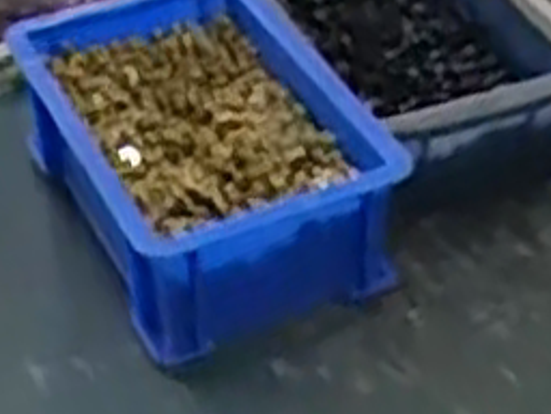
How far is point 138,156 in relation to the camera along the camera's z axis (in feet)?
1.707

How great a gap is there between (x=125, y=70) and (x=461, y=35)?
133 mm

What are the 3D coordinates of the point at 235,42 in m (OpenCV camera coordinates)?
(-0.015, -0.063, 0.561)

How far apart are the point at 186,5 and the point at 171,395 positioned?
0.164m

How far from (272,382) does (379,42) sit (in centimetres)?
15.8

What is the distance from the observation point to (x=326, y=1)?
23.22 inches

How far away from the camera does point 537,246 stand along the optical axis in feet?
1.721

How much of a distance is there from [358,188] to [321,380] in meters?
0.066

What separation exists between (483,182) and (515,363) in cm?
9.1

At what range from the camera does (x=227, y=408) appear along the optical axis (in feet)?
1.587

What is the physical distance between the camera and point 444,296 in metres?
0.515

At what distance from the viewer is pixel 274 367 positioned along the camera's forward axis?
49.4cm

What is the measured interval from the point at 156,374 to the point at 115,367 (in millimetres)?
14

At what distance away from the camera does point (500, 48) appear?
0.567m

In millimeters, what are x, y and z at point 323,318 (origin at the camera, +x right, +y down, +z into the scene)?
(16, 38, 504)

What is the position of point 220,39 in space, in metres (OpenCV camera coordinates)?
(-0.021, -0.064, 0.561)

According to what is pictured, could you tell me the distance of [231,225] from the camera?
46.3cm

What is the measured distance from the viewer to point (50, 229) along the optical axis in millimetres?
550
